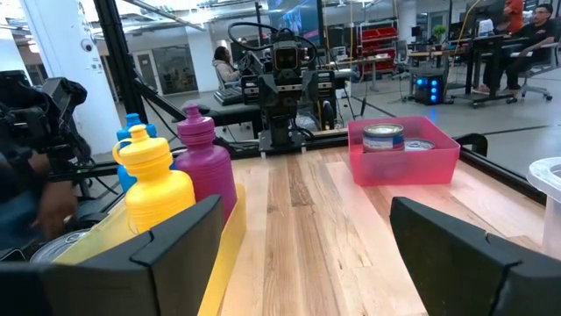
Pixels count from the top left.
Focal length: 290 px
For this image, determine the depth of the blue bottle at (x=121, y=132). (Unit: centimetres)
Answer: I'd say 37.2 cm.
I need the approach-axis distance from the fingertips to the yellow bottle at (x=160, y=196). (Unit: centimetres)
Answer: 15.0 cm forward.
Test item: indicate whether the yellow bottle at (x=160, y=196) is located left or right of the gripper.
Answer: From what I can see, left.
